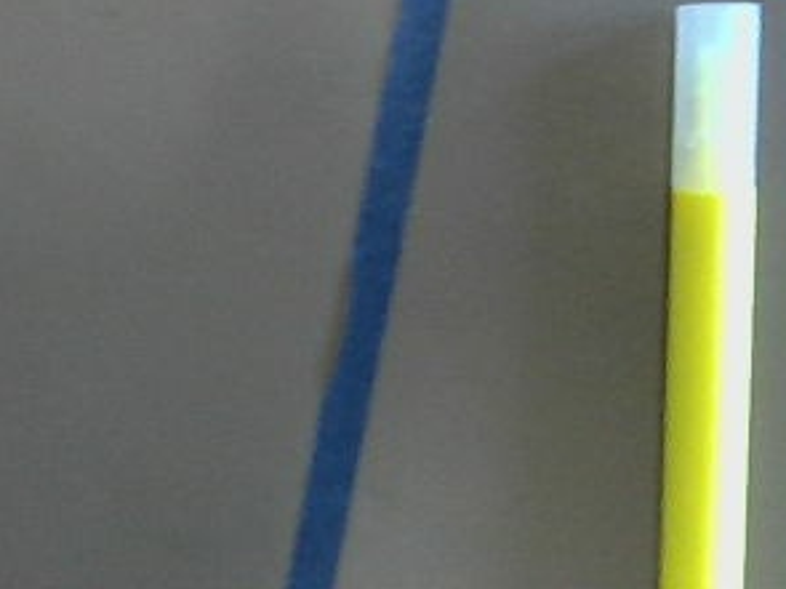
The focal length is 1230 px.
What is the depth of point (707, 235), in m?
0.236
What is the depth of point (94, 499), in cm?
25.9
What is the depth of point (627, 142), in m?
0.246
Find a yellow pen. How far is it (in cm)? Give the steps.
Pixel: (712, 169)
Endpoints: (668, 343), (751, 345)
Apparent span = √((751 − 668)² + (345 − 343)²) = 83 px
True span ≈ 1.6 cm
Distance = focal length × true span / apparent span = 1230 × 1.6 / 83 = 23.7 cm
